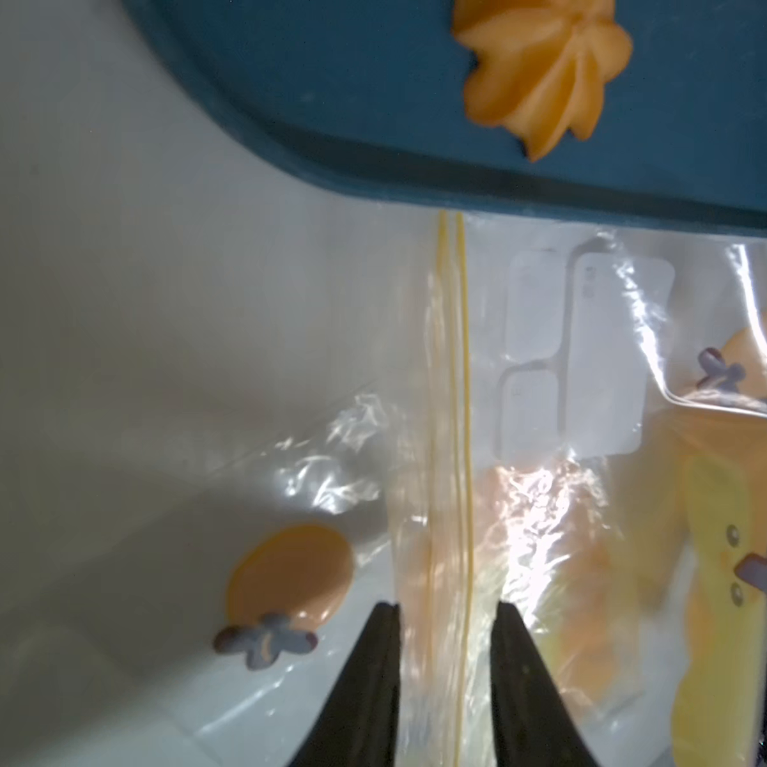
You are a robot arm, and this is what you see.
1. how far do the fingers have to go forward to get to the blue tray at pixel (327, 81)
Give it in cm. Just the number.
2.4
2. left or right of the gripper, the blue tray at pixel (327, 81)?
left
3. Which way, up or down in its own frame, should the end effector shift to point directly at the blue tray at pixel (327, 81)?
up
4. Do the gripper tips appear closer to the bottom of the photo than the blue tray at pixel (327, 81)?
yes
